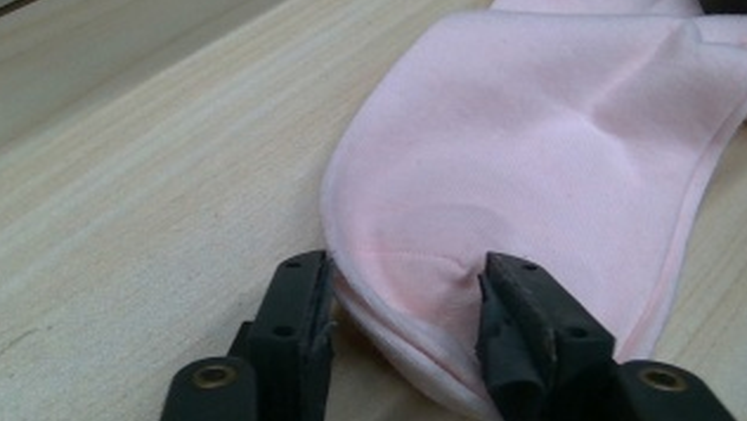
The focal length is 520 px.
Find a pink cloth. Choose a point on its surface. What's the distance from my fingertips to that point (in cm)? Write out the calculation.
Where the fingertips would meet: at (405, 303), depth: about 11.4 cm
Pink cloth: at (540, 131), depth: about 12.5 cm
Forward = object depth - fingertip depth = 12.5 - 11.4 = 1.1 cm
Right of the fingertips: about 3.4 cm
Down from the fingertips: about -4.1 cm
Total distance = sqrt(forward^2 + right^2 + down^2) = sqrt(1.1^2 + 3.4^2 + (-4.1)^2) = 5.4 cm
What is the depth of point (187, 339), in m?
0.111
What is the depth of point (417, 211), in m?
0.107
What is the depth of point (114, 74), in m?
0.136
